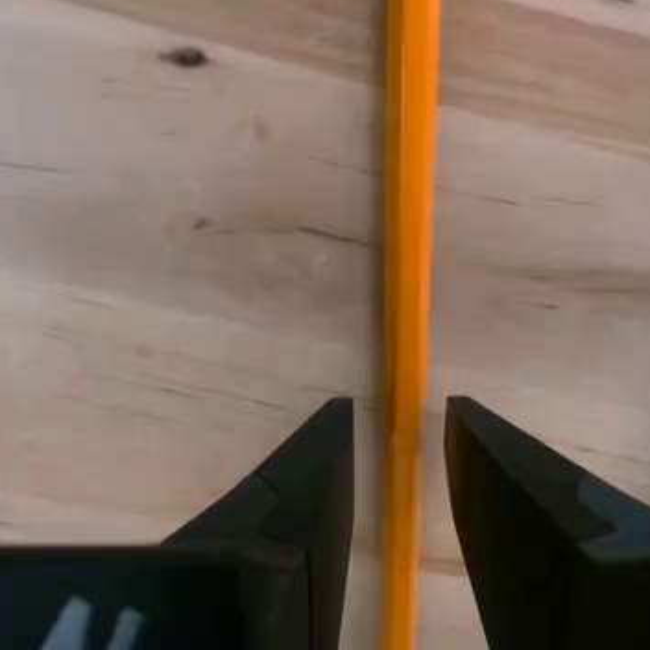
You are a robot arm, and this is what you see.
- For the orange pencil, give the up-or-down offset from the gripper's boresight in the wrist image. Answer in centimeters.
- up: 4.4 cm
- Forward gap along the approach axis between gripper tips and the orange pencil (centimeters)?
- about 0.9 cm
